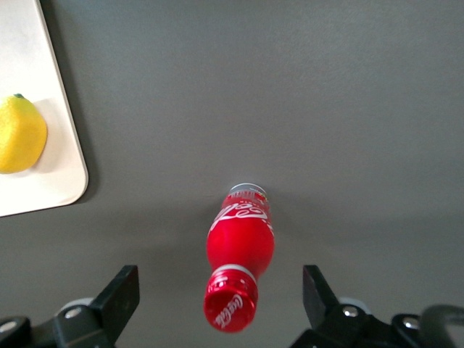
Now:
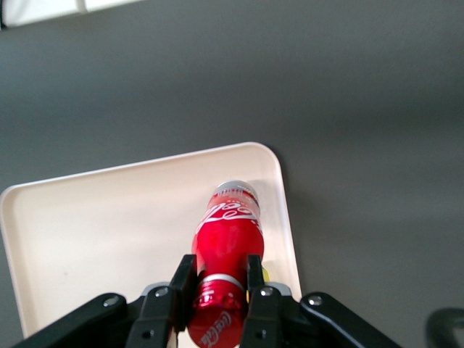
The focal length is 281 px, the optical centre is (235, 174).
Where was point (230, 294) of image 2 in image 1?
moved
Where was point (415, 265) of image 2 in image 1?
[188, 92]
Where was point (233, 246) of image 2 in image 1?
moved
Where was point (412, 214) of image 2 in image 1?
[181, 35]
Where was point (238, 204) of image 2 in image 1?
moved
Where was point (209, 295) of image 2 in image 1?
moved
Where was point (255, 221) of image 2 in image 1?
moved
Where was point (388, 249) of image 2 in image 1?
[160, 76]
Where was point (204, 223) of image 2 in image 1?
moved
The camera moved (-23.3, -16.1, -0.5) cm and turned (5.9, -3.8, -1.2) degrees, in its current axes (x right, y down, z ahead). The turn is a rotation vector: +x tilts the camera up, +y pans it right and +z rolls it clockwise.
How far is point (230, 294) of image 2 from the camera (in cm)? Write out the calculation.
In image 1: it moved, so can't triangulate
Depth by eye ≈ 12.7 cm
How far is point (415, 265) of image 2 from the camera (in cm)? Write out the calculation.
In image 1: (188, 92)
Lens distortion: small
Without the rotation = (188, 92) rotated by (-5.9, 3.8, 1.2) degrees = (209, 122)
Shift in x = 209 − 415 = -206 px
Pixels from centre = 209 − 235 = -26 px
Depth = (focal length × move right − pixels from centre × move ahead) ÷ shift = (281 × (-23.3) − (-26) × (-0.5)) ÷ (-206) = (-6547.3 − 13) ÷ (-206) = -6560.3 ÷ (-206) = 31.8 cm
